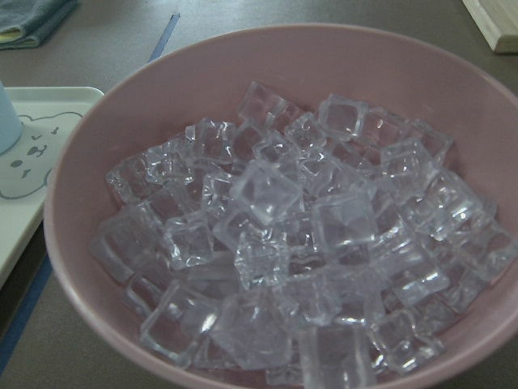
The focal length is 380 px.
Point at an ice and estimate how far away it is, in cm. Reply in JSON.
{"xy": [173, 331], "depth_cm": 14.2}
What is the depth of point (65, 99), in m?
0.359
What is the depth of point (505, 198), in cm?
16.0
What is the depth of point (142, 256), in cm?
16.8
